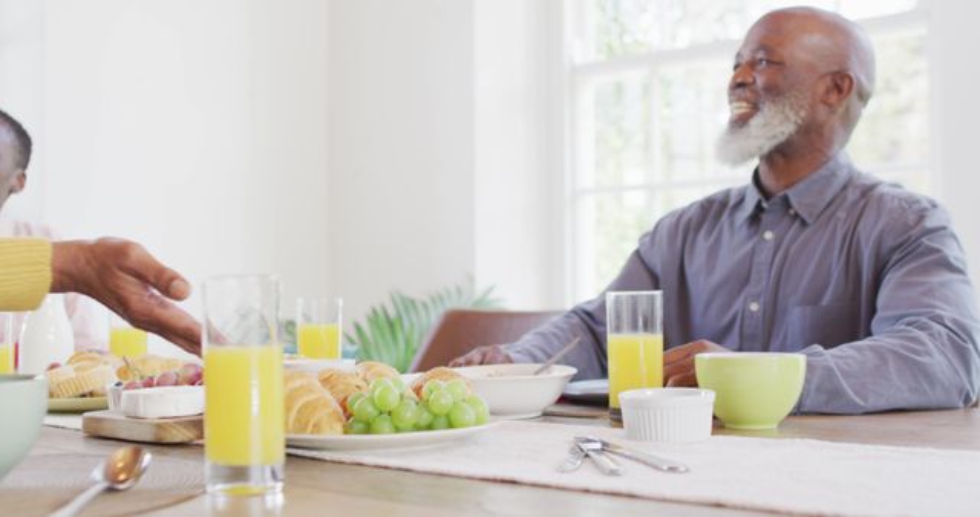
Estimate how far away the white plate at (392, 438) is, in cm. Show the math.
Edge pixels: (286, 444), (488, 429)
Real size ≈ 20.6 cm
Apparent size = √((488 - 286)² + (444 - 429)²) = 203 px
Focal length ≈ 1080 px
Distance from the camera = focal length × real size / apparent size = 1080 × 20.6 / 203 = 109.6 cm
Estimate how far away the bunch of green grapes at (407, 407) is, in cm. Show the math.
Edge pixels: (345, 407), (486, 407)
Real size ≈ 14.8 cm
Apparent size = 486 - 345 = 141 px
Distance from the camera = focal length × real size / apparent size = 1080 × 14.8 / 141 = 113.4 cm
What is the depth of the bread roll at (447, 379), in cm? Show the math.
Edge pixels: (412, 389), (468, 384)
Real size ≈ 6.9 cm
Apparent size = √((468 - 412)² + (389 - 384)²) = 56 px
Distance from the camera = focal length × real size / apparent size = 1080 × 6.9 / 56 = 133.1 cm
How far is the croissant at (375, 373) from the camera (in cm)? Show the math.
Edge pixels: (358, 375), (396, 369)
Real size ≈ 4.8 cm
Apparent size = √((396 - 358)² + (375 - 369)²) = 38 px
Distance from the camera = focal length × real size / apparent size = 1080 × 4.8 / 38 = 136.4 cm
